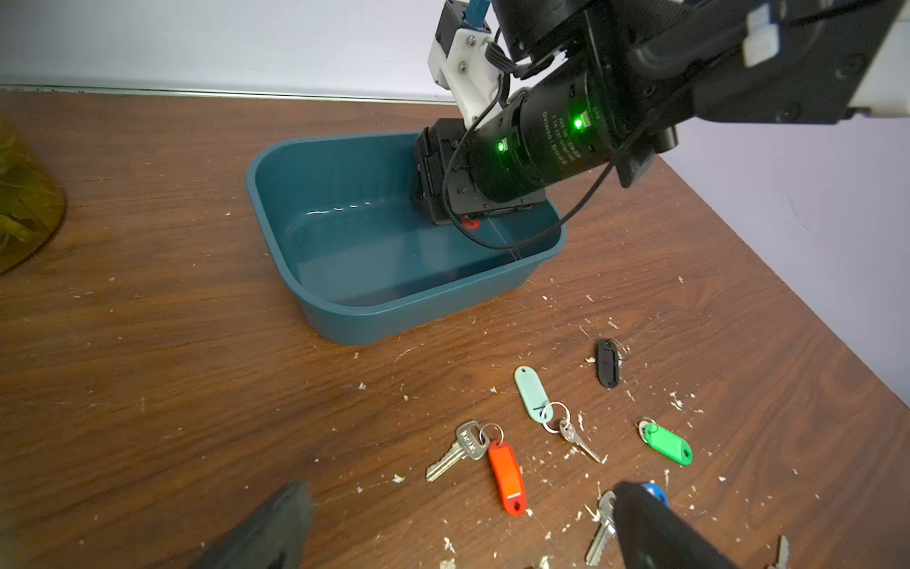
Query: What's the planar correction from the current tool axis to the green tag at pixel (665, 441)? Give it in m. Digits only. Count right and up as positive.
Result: +0.19, -0.14
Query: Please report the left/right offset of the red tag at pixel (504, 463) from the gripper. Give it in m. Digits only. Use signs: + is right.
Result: +0.04
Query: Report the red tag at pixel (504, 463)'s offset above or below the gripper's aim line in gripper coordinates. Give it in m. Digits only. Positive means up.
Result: -0.11
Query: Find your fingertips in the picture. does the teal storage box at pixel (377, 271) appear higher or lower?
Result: higher
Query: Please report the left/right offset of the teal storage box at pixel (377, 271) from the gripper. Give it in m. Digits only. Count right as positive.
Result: -0.07
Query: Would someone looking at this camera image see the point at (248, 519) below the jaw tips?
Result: yes
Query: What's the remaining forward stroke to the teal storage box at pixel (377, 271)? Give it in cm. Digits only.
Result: 21
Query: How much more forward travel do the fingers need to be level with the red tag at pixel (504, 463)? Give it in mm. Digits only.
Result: 97
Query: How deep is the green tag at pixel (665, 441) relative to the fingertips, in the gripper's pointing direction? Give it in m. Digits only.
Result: 0.14
